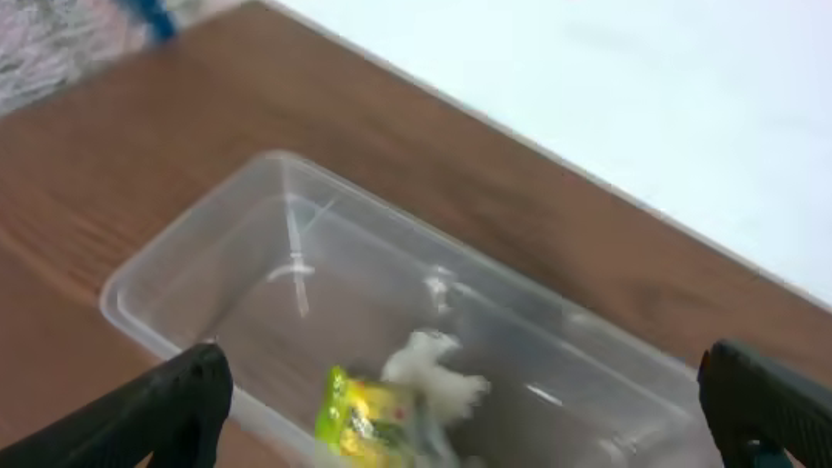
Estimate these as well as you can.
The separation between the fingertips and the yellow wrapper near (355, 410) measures 229 millimeters.
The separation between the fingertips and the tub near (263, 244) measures 282 millimeters.
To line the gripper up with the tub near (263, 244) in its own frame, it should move 139 millimeters left and 111 millimeters down.
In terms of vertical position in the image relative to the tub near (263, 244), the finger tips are further down.
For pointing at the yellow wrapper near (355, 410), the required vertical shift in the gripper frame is down.
